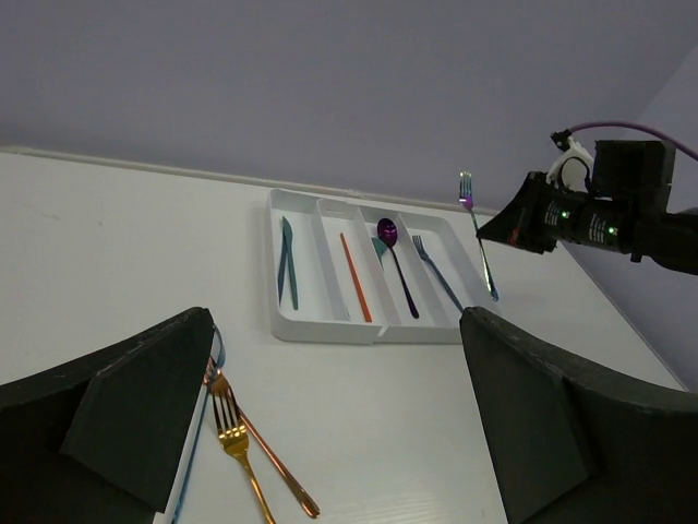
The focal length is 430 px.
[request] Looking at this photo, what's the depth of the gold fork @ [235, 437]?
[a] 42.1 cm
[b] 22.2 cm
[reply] [a]
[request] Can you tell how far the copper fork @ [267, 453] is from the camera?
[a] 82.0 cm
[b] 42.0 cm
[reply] [b]
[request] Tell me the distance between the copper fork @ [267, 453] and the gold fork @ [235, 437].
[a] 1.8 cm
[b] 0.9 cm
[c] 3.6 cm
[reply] [c]
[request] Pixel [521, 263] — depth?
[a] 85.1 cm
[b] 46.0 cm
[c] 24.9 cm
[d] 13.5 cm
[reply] [a]
